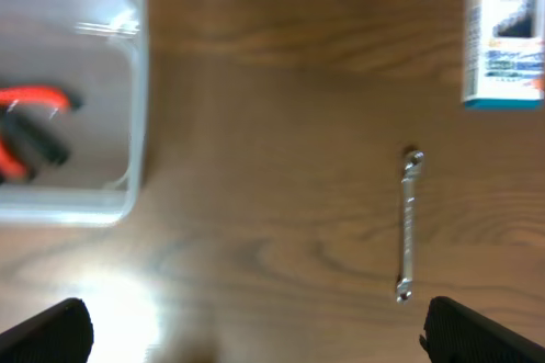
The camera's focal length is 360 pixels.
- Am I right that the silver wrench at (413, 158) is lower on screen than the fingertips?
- No.
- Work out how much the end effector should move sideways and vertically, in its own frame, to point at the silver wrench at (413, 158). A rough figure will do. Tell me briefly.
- Go 17 cm right and 5 cm down.
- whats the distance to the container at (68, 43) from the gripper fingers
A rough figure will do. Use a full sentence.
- The separation between the fingertips and the container at (68, 43) measures 35 cm.
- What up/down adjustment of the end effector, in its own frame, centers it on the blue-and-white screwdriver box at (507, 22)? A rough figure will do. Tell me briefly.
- You'd move 8 cm up.
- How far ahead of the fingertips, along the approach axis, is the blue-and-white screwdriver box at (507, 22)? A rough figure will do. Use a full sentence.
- Along the gripper's pointing direction, the blue-and-white screwdriver box at (507, 22) lies ahead of the fingertips by 34 cm.
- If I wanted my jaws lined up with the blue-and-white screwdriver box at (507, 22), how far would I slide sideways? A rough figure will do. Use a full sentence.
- The sideways correction needed to align the end effector with the blue-and-white screwdriver box at (507, 22) is 27 cm right.
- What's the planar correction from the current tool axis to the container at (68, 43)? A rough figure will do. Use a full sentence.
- It's 18 cm left and 6 cm up in the gripper's frame.
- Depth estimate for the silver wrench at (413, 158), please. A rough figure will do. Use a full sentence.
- The silver wrench at (413, 158) has a depth from the camera of 39 cm.
